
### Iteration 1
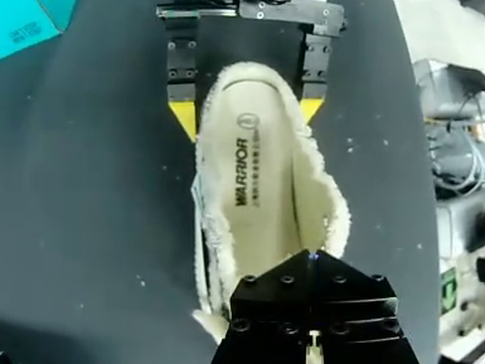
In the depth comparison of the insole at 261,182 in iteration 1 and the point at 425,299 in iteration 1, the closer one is the insole at 261,182 in iteration 1.
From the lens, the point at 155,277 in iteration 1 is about 21.7 centimeters away.

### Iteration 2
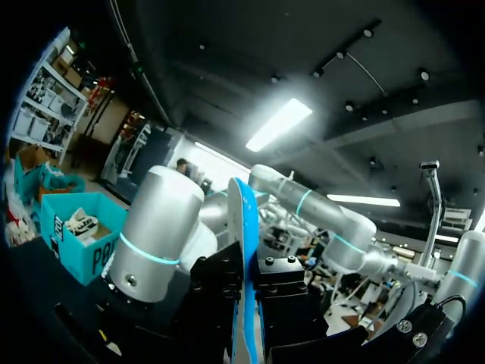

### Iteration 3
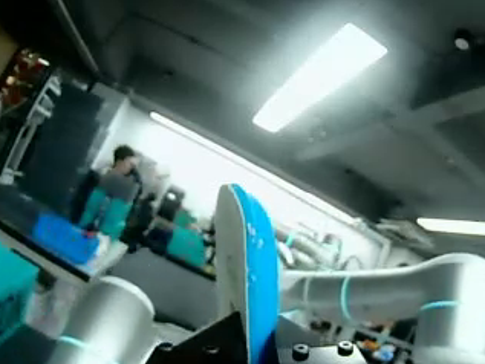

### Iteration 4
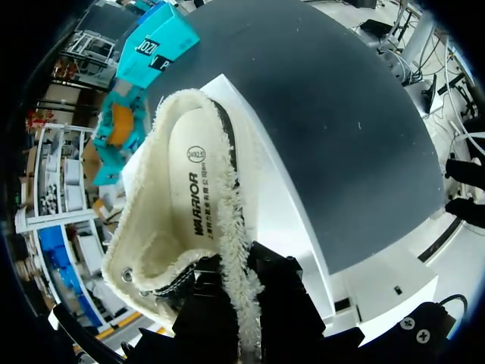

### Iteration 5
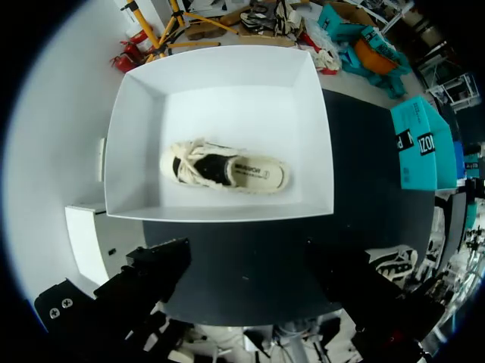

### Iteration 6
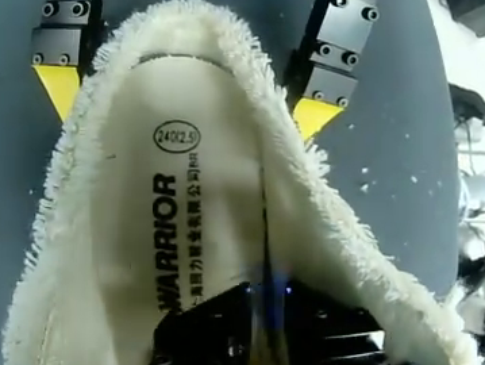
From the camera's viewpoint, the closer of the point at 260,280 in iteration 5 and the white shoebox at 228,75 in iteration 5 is the white shoebox at 228,75 in iteration 5.
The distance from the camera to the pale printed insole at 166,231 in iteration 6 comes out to 10.2 centimeters.
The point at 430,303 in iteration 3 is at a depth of 39.6 centimeters.
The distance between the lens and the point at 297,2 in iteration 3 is 225.6 centimeters.
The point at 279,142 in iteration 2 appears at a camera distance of 337.3 centimeters.
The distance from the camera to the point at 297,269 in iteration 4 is 7.9 centimeters.
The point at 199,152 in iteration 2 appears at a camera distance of 433.0 centimeters.
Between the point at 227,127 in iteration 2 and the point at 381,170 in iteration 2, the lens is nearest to the point at 381,170 in iteration 2.
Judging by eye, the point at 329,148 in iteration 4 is 26.9 centimeters from the camera.
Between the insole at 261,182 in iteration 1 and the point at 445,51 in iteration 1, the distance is 170.2 centimeters.
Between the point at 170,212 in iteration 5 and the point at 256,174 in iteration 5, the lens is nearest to the point at 170,212 in iteration 5.
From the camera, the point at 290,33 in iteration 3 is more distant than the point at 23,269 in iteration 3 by 200.0 centimeters.
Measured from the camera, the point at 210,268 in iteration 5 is 34.4 centimeters away.
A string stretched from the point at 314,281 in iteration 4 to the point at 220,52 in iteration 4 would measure 55.5 centimeters.
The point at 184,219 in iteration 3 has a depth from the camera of 349.7 centimeters.
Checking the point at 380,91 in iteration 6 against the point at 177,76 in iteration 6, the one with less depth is the point at 177,76 in iteration 6.
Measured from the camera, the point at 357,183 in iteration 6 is 15.4 centimeters away.
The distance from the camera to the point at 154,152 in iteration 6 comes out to 10.0 centimeters.
